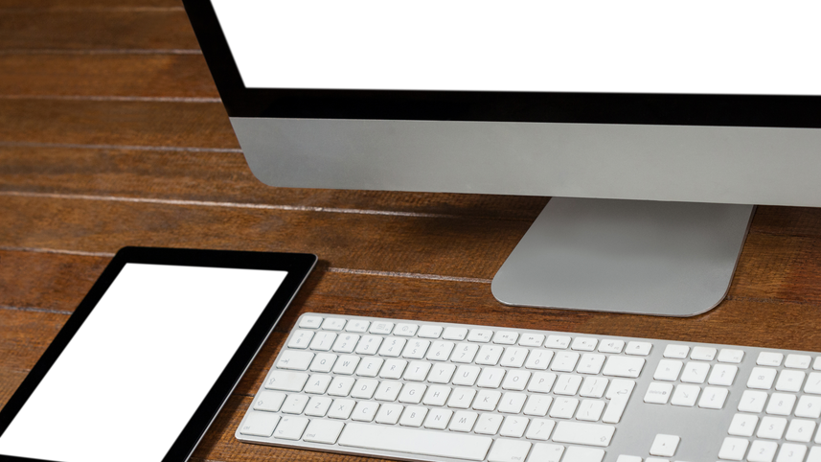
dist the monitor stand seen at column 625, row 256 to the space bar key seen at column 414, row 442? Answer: Roughly 24.3 cm.
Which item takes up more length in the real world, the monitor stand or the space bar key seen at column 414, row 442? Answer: my pick is the monitor stand
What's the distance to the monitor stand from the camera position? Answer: Depth: 121.8 cm.
